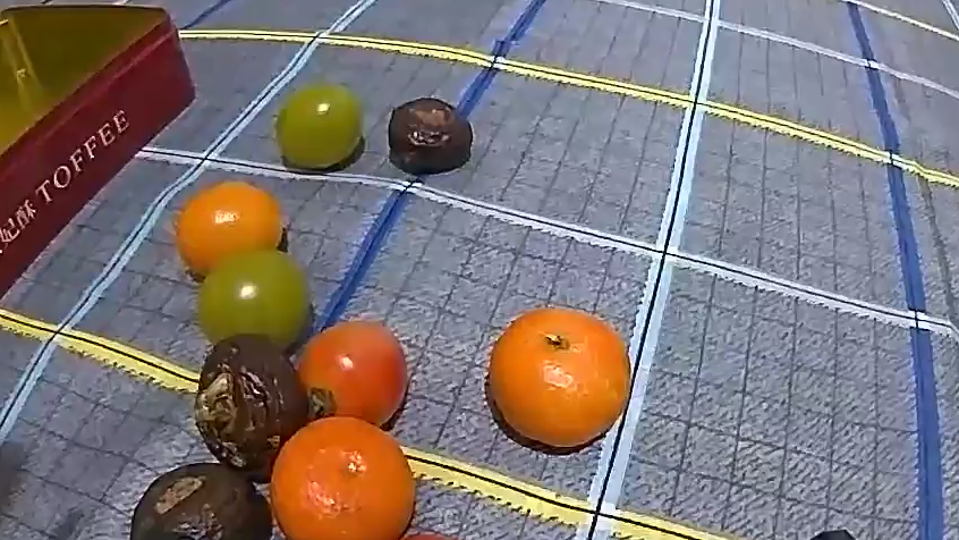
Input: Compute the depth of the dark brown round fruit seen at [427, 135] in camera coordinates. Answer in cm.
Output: 26.9 centimetres
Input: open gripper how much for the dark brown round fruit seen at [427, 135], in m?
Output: 0.035 metres
